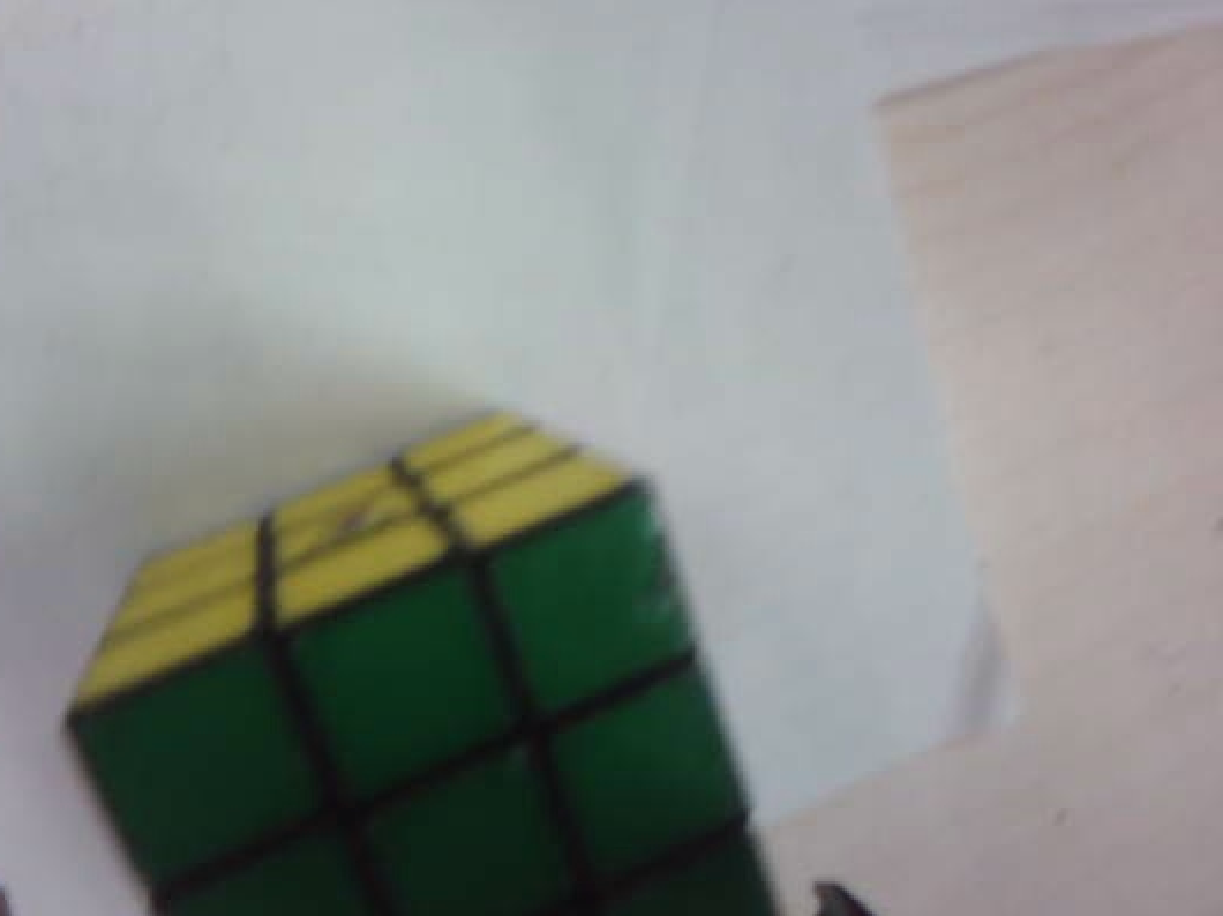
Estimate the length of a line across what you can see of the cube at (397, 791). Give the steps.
True span ≈ 5.4 cm
Opposite edges: (151, 888), (703, 672)
Apparent span = sqrt((703 - 151)^2 + (888 - 672)^2) = 593 px
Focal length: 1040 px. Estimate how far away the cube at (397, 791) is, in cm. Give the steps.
Distance from the camera = focal length * true span / apparent span = 1040 * 5.4 / 593 = 9.5 cm
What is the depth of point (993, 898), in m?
0.186
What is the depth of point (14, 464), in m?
0.137
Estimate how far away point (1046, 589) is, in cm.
17.7
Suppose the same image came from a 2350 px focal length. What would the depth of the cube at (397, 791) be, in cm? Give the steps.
Distance from the camera = focal length * true span / apparent span = 2350 * 5.4 / 593 = 21.4 cm
